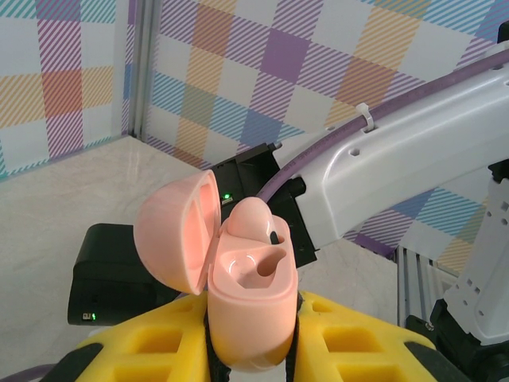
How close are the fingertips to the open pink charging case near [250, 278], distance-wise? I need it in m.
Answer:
Close to 0.021 meters.
